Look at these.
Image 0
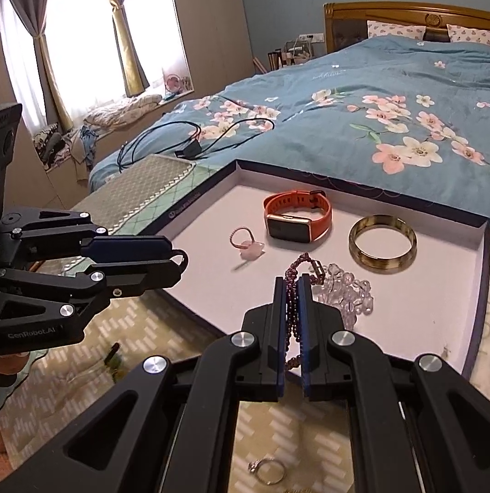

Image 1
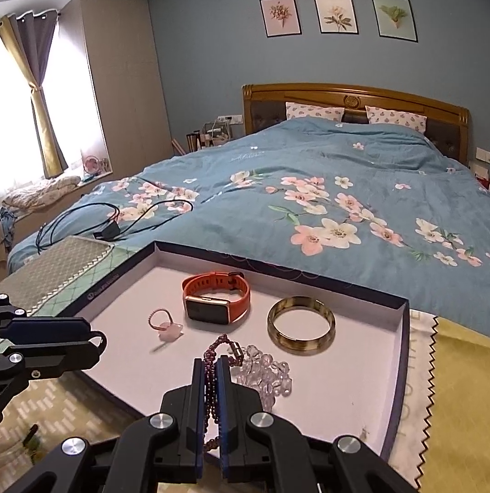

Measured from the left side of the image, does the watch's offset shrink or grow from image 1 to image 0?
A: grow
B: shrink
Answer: A
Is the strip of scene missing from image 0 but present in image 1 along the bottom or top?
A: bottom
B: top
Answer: B
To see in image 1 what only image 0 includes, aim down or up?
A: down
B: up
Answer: A
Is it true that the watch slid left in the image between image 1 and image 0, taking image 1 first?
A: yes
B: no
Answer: B
